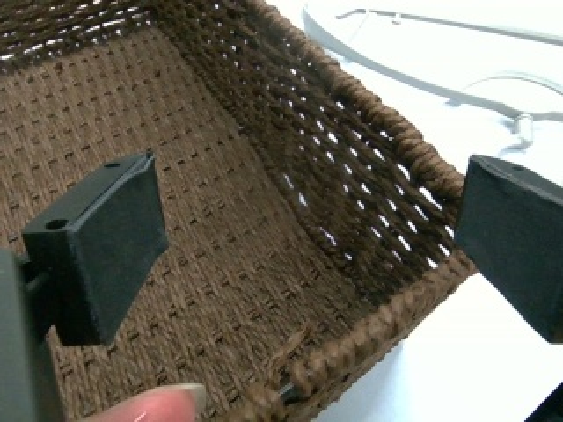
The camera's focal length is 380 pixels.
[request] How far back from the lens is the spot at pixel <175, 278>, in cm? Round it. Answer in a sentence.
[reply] Along the camera's viewing axis, the spot at pixel <175, 278> is 22 centimeters out.
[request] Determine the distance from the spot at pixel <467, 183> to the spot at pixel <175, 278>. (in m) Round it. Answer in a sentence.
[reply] The direct distance between the spot at pixel <467, 183> and the spot at pixel <175, 278> works out to 0.18 meters.
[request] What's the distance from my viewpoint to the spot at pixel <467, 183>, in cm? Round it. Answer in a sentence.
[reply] The depth of the spot at pixel <467, 183> is 9 centimeters.
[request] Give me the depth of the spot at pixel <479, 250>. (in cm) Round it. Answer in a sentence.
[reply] Measured from the camera, the spot at pixel <479, 250> is 9 centimeters away.
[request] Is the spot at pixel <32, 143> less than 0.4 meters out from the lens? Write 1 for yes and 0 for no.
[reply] 1
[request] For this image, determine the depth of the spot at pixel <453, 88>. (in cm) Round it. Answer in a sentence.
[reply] Seen from the camera, the spot at pixel <453, 88> lies at a depth of 33 centimeters.
